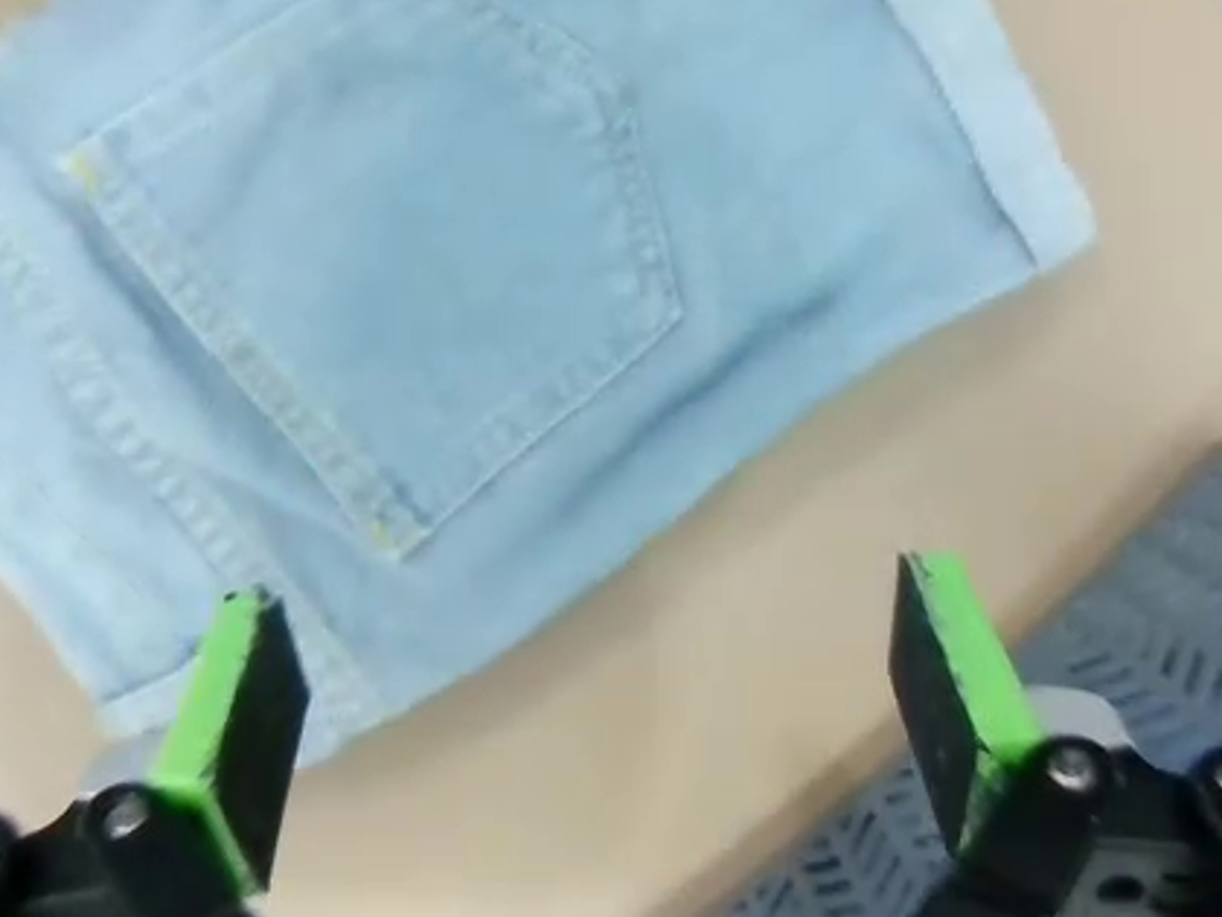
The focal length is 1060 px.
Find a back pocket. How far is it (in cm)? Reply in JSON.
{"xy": [388, 202], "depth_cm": 25.3}
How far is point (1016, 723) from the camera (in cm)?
10.0
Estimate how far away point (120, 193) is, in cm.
23.3
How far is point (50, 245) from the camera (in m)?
0.230
